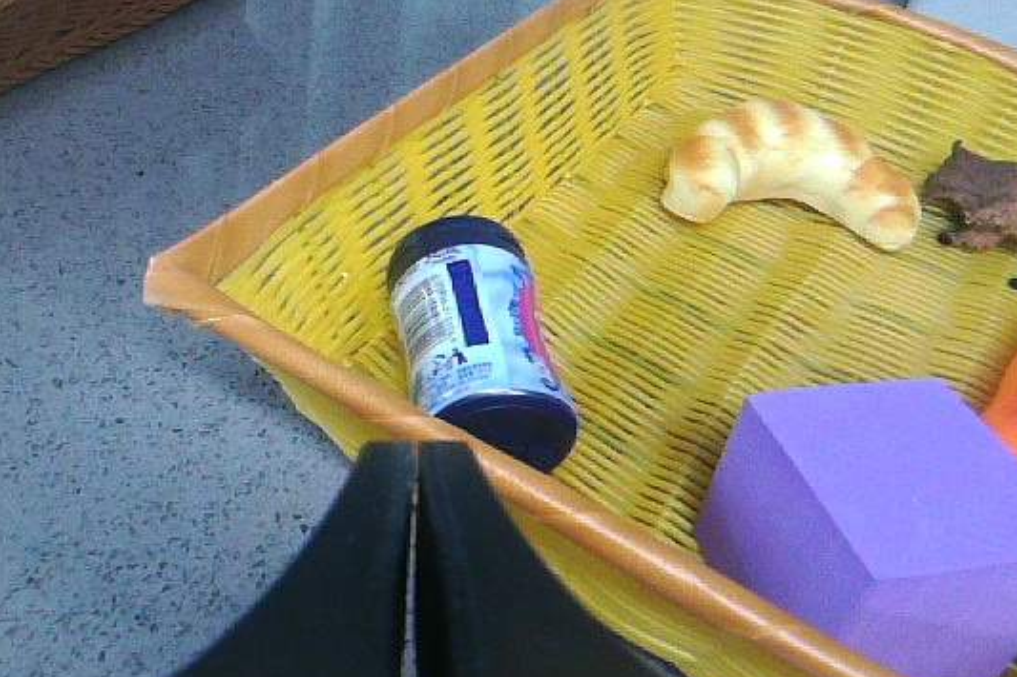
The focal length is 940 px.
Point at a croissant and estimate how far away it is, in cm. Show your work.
Location: (771, 149)
Edges: (674, 152), (910, 185)
Apparent span = √((910 − 674)² + (185 − 152)²) = 238 px
True span ≈ 10.3 cm
Depth = focal length × true span / apparent span = 940 × 10.3 / 238 = 40.7 cm
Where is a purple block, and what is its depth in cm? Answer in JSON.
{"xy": [869, 504], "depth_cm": 22.8}
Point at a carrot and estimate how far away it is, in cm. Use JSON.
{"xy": [1008, 412], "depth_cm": 30.1}
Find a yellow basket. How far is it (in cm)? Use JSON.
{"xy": [546, 132], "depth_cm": 40.9}
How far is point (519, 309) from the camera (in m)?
0.283
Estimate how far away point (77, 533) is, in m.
0.276
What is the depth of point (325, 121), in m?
0.457
